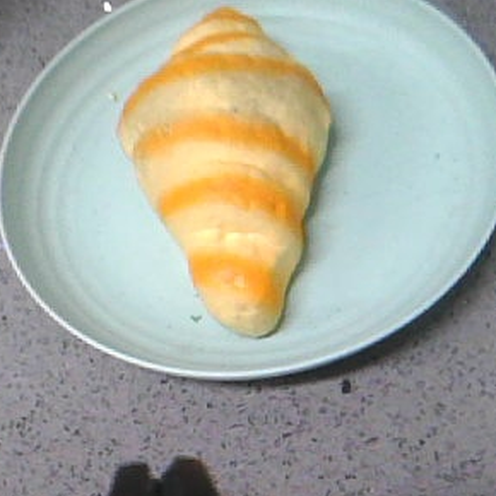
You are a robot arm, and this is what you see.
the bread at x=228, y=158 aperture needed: 8 cm
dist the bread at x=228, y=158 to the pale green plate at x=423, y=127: 9 cm
